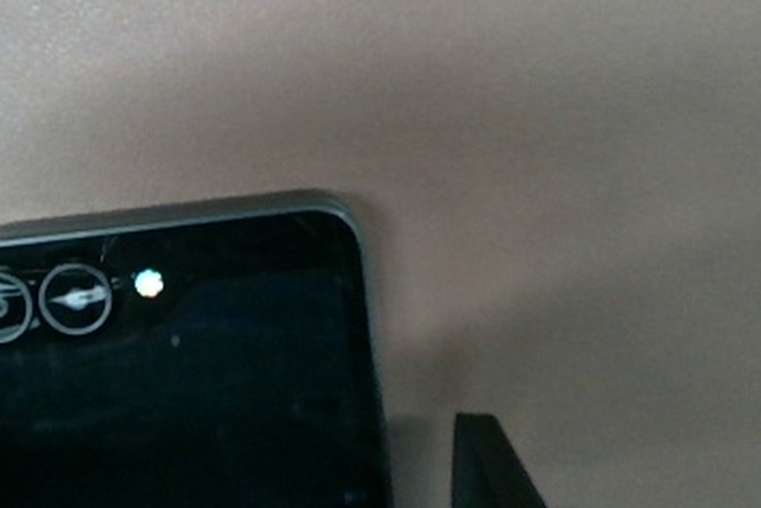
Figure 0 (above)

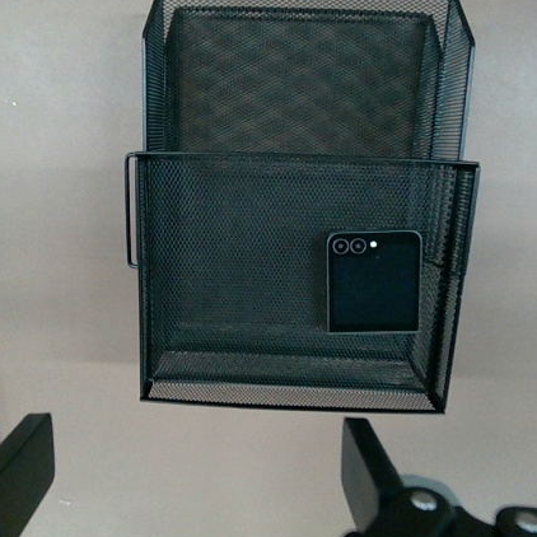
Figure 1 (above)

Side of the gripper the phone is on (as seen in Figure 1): right
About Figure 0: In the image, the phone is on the left.
